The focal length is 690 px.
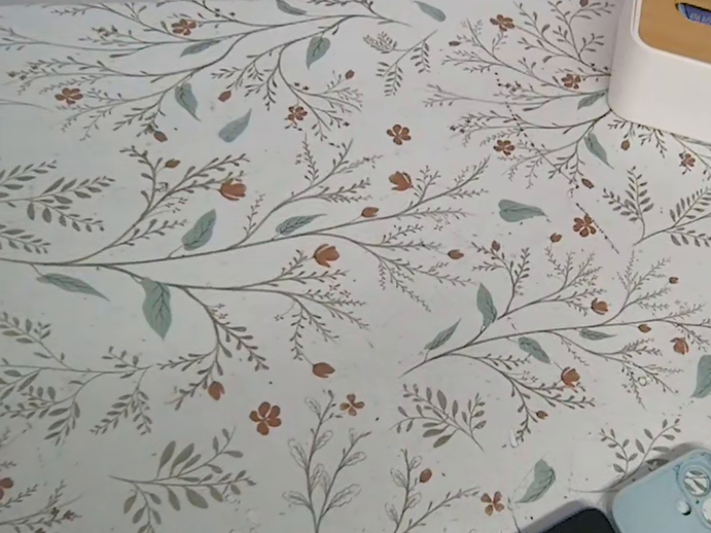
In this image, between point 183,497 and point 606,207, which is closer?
point 183,497

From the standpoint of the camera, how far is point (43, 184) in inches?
18.86

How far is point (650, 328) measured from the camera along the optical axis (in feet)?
1.35

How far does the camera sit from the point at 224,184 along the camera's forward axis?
47.8cm

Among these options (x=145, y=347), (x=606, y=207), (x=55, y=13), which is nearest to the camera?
(x=145, y=347)

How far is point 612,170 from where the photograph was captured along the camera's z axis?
19.05 inches

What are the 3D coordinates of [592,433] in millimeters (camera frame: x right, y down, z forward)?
(135, 90, 374)

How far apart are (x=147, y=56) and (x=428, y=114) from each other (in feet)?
0.64

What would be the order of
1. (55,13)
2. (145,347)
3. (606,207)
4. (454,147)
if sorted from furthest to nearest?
(55,13) → (454,147) → (606,207) → (145,347)

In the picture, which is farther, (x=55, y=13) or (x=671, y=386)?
(x=55, y=13)

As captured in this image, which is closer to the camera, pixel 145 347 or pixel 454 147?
pixel 145 347

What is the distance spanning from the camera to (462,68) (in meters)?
0.54

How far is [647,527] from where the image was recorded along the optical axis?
0.34m

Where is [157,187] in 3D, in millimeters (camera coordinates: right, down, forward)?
(-116, -42, 477)

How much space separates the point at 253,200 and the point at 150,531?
0.20 metres

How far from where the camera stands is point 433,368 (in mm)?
401

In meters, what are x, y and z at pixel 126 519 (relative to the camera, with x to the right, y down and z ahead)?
(-0.108, 0.118, 0.362)

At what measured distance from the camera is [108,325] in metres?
0.42

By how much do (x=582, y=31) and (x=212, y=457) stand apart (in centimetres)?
42.2

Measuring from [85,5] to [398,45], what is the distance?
21.9 cm

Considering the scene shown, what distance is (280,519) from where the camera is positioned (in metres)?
0.36

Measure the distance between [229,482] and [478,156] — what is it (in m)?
0.26

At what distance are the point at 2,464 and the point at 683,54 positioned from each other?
18.31 inches
